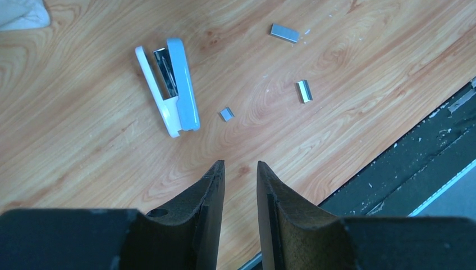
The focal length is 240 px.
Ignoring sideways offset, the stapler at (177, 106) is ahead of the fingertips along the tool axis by 0.115 m.
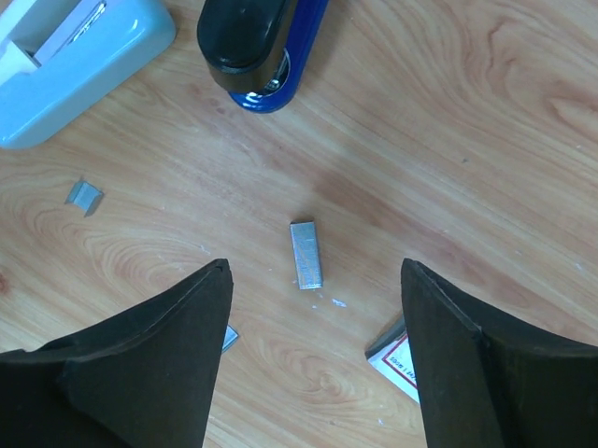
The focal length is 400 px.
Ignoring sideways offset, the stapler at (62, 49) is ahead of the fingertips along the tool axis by 0.094 m.
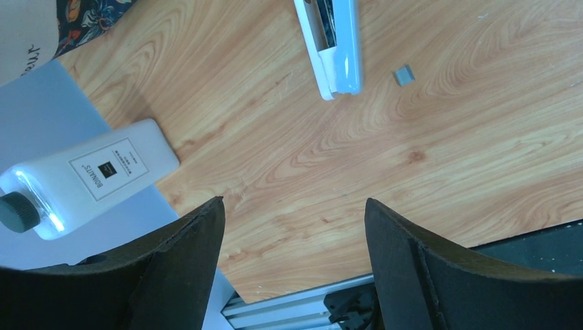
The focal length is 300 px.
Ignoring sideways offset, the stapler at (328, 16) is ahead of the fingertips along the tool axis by 0.170 m.
